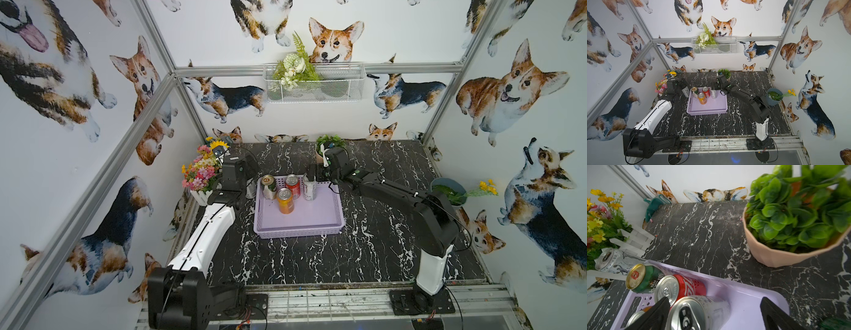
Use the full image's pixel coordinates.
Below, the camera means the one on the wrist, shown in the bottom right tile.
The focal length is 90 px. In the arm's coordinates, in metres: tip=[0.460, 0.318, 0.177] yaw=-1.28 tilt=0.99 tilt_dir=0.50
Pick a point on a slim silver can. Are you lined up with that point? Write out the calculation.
Slim silver can: pixel (695, 311)
Going straight down, the gripper lands at: (734, 301)
Error right in the image ≈ -0.029 m
Error up in the image ≈ -0.010 m
Image right, in the arm's axes = (cos(yaw), sin(yaw)) = (cos(-1.28), sin(-1.28)) = (0.287, -0.958)
Image up, in the arm's axes = (-sin(yaw), cos(yaw)) = (0.958, 0.287)
Move = error right * image right + error up * image up = -0.029 * (0.287, -0.958) + (-0.010) * (0.958, 0.287) = (-0.018, 0.025) m
New position = tip + move = (0.460, 0.318) + (-0.018, 0.025) = (0.442, 0.343) m
Distance to move = sqrt((-0.018)^2 + 0.025^2) = 0.031 m
Lined up (within 0.02 m)? 0.031 >= 0.02, so no
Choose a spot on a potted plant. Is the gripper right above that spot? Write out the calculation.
Potted plant: pixel (787, 254)
Going straight down, the gripper lands at: (734, 301)
Error right in the image ≈ 0.091 m
Error up in the image ≈ 0.053 m
Image right, in the arm's axes = (cos(yaw), sin(yaw)) = (cos(-1.28), sin(-1.28)) = (0.287, -0.958)
Image up, in the arm's axes = (-sin(yaw), cos(yaw)) = (0.958, 0.287)
Move = error right * image right + error up * image up = 0.091 * (0.287, -0.958) + 0.053 * (0.958, 0.287) = (0.077, -0.072) m
New position = tip + move = (0.460, 0.318) + (0.077, -0.072) = (0.537, 0.246) m
Distance to move = sqrt(0.077^2 + (-0.072)^2) = 0.105 m
Lined up (within 0.02 m)? 0.105 >= 0.02, so no
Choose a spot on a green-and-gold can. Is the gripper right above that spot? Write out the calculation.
Green-and-gold can: pixel (644, 277)
Going straight down, the gripper lands at: (734, 301)
Error right in the image ≈ -0.184 m
Error up in the image ≈ 0.042 m
Image right, in the arm's axes = (cos(yaw), sin(yaw)) = (cos(-1.28), sin(-1.28)) = (0.287, -0.958)
Image up, in the arm's axes = (-sin(yaw), cos(yaw)) = (0.958, 0.287)
Move = error right * image right + error up * image up = -0.184 * (0.287, -0.958) + 0.042 * (0.958, 0.287) = (-0.013, 0.188) m
New position = tip + move = (0.460, 0.318) + (-0.013, 0.188) = (0.447, 0.506) m
Distance to move = sqrt((-0.013)^2 + 0.188^2) = 0.188 m
Lined up (within 0.02 m)? 0.188 >= 0.02, so no
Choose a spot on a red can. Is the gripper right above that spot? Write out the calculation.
Red can: pixel (686, 286)
Going straight down, the gripper lands at: (734, 301)
Error right in the image ≈ -0.079 m
Error up in the image ≈ 0.024 m
Image right, in the arm's axes = (cos(yaw), sin(yaw)) = (cos(-1.28), sin(-1.28)) = (0.287, -0.958)
Image up, in the arm's axes = (-sin(yaw), cos(yaw)) = (0.958, 0.287)
Move = error right * image right + error up * image up = -0.079 * (0.287, -0.958) + 0.024 * (0.958, 0.287) = (0.000, 0.083) m
New position = tip + move = (0.460, 0.318) + (0.000, 0.083) = (0.460, 0.401) m
Distance to move = sqrt(0.000^2 + 0.083^2) = 0.083 m
Lined up (within 0.02 m)? 0.083 >= 0.02, so no
